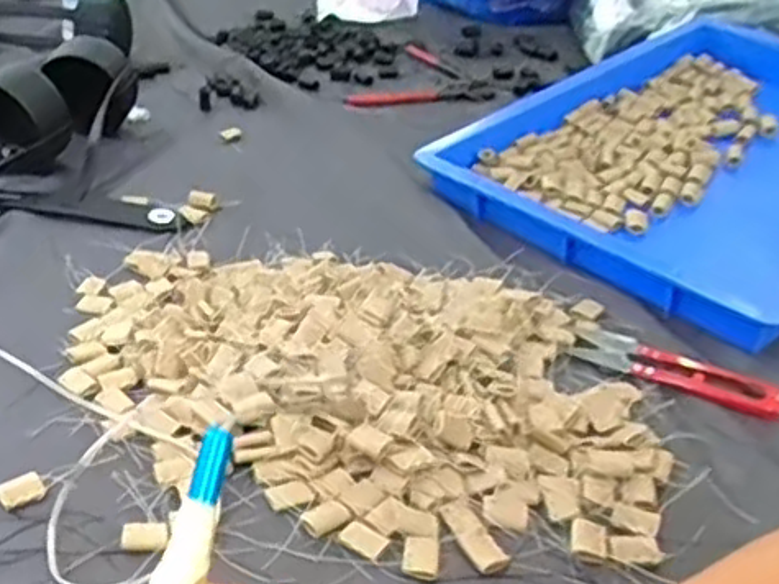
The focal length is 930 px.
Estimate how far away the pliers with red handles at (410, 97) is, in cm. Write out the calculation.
Edge pixels: (343, 100), (495, 90)
Actual size ≈ 14.8 cm
Apparent size = √((495 - 343)² + (100 - 90)²) = 152 px
Distance from the camera = focal length · actual size / apparent size = 930 · 14.8 / 152 = 90.6 cm
